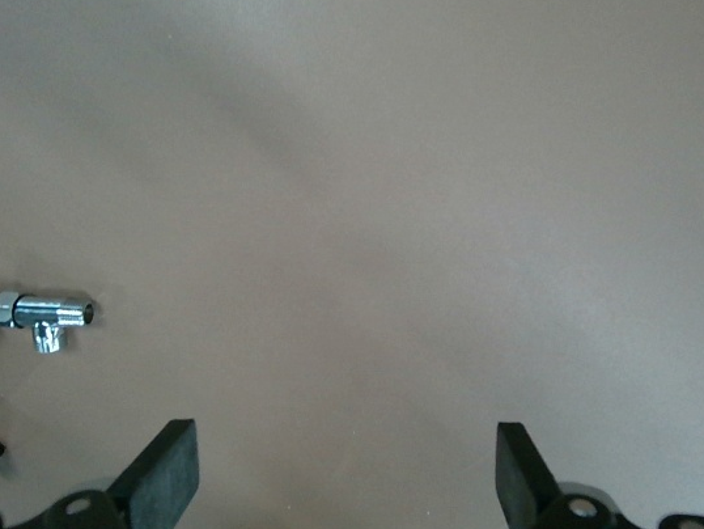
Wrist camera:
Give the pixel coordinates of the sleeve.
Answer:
I can't answer that: there isn't a sleeve in the photo.
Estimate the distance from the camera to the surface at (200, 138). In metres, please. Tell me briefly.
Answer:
Around 0.336 metres.
